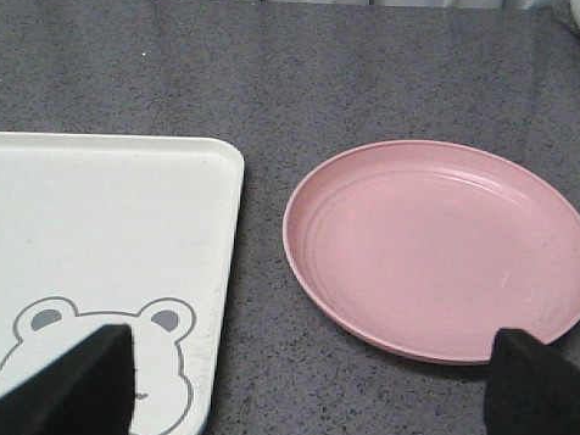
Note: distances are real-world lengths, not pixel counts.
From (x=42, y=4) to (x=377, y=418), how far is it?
614 mm

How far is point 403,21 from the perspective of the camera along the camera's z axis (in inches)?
27.02

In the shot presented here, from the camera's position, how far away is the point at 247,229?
430mm

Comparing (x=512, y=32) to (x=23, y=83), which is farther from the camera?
(x=512, y=32)

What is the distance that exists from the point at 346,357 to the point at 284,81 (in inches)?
12.58

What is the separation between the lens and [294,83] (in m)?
0.582

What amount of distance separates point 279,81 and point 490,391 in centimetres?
49.9

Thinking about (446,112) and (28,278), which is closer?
(28,278)

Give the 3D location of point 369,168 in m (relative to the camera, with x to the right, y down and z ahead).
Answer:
(0.060, -0.037, 0.454)

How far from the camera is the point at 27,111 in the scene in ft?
1.773

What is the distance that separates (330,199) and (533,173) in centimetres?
14.8

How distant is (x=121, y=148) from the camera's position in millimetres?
490

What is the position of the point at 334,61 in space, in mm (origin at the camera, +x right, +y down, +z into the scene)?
(45, -158, 615)

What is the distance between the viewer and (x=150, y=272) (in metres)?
0.395

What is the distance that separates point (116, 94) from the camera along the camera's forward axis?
56.4cm

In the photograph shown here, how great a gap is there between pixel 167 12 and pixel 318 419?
20.66 inches

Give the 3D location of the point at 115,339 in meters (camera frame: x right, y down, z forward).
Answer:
(-0.030, 0.021, 0.108)

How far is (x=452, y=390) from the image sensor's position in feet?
1.100

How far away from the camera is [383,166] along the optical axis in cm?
45.7

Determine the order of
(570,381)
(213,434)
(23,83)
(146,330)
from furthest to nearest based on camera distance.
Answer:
(23,83) → (146,330) → (213,434) → (570,381)

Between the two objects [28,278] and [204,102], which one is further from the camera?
[204,102]

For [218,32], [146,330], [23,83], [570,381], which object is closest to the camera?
[570,381]

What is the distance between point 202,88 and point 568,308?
0.374 m
